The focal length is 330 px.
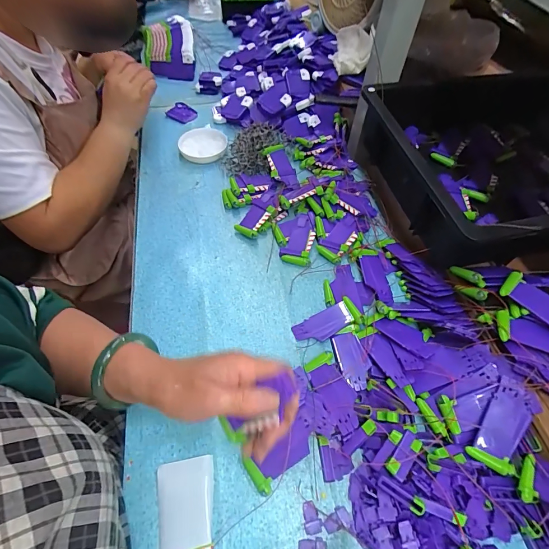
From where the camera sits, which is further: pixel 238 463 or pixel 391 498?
pixel 238 463

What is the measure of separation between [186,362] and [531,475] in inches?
13.55

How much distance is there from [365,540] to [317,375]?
0.159 metres

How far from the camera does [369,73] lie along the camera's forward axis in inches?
20.05

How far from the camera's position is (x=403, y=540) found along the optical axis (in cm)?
31.0

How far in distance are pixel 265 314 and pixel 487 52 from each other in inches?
23.88

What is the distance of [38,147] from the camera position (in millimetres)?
530

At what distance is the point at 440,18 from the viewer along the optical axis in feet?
1.925

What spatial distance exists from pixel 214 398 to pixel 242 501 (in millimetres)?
158

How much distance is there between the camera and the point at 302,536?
0.323 meters

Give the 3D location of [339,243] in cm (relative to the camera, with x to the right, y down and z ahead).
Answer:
(10.1, -4.8, 51.0)

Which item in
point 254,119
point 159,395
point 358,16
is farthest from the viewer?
point 358,16

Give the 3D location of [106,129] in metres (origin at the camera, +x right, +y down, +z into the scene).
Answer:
(-0.290, -0.250, 0.572)

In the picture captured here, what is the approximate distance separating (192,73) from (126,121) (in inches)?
13.31

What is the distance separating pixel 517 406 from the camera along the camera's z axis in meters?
0.336

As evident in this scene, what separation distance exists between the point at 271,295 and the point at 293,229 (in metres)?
0.120

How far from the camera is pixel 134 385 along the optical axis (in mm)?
282

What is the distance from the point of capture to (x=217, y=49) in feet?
2.977

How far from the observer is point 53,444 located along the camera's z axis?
0.764 ft

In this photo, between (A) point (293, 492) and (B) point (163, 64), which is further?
(B) point (163, 64)

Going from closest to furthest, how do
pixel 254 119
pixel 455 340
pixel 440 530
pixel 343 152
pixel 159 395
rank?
1. pixel 159 395
2. pixel 440 530
3. pixel 455 340
4. pixel 343 152
5. pixel 254 119

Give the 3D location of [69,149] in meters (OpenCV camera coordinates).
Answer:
(-0.377, -0.230, 0.609)
